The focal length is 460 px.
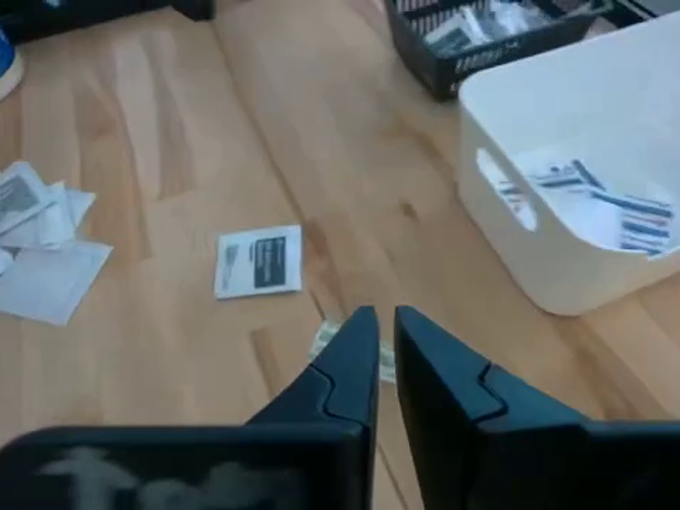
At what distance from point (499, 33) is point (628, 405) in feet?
0.986

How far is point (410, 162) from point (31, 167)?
29.8 cm

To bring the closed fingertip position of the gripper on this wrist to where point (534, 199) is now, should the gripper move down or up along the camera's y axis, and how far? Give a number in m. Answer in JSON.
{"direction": "up", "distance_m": 0.045}

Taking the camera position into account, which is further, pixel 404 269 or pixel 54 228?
pixel 54 228

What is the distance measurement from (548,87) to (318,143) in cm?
16.8

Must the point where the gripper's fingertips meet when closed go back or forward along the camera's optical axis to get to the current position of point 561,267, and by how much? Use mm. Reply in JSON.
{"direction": "forward", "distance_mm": 117}

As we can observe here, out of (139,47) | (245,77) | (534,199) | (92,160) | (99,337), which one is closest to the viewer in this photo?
(534,199)

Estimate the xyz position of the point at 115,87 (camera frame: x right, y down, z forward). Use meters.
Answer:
(-0.205, -0.154, 0.423)

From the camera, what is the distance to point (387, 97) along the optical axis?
387 mm

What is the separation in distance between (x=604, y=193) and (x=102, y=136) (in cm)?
38.7

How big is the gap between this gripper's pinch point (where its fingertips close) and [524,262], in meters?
0.175

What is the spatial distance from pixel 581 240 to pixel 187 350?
21.7 centimetres

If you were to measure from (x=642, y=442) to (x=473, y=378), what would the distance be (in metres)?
0.035

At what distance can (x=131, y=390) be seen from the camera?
0.261 m

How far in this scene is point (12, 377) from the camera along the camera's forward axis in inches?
10.64

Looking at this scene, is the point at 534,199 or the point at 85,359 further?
the point at 85,359

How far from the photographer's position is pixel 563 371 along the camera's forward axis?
0.813 feet

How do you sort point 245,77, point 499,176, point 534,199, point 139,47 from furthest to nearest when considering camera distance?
point 139,47 → point 245,77 → point 499,176 → point 534,199

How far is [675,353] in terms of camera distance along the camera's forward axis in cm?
24.8

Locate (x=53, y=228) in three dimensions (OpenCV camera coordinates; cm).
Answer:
(-20.3, -1.9, 32.9)

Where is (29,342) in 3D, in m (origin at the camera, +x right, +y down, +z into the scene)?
(-0.188, 0.053, 0.283)

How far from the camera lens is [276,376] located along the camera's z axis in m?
0.259

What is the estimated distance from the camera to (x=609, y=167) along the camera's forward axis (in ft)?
1.044

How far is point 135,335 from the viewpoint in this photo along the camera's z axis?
0.919 feet

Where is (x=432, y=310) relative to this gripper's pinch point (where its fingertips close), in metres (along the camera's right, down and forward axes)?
(0.042, 0.015, 0.165)

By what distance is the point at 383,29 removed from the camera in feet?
1.460

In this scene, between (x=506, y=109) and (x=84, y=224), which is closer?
(x=506, y=109)
